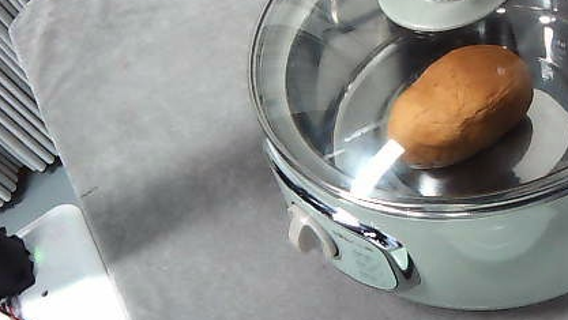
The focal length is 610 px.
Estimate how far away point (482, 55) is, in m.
0.363
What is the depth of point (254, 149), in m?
0.519
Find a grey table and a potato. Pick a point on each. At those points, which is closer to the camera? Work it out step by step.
Grey table: at (179, 136), depth: about 55.3 cm
Potato: at (461, 102), depth: about 35.3 cm
Compare the depths: 35.3 < 55.3
Closer: potato
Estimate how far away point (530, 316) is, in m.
0.382
